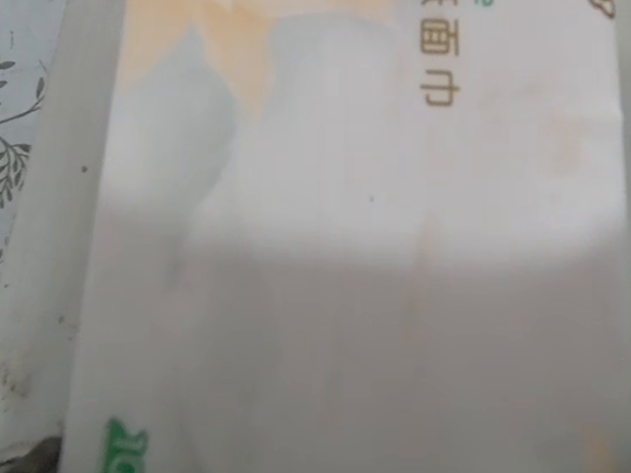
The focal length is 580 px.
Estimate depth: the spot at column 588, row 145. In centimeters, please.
8 cm
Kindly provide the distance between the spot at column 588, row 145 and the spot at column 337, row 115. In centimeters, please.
4 cm
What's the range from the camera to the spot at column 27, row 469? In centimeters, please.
9 cm
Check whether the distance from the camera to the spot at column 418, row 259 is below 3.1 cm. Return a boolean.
False
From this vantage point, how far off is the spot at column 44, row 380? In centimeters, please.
15 cm
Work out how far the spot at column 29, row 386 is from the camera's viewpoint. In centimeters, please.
15 cm
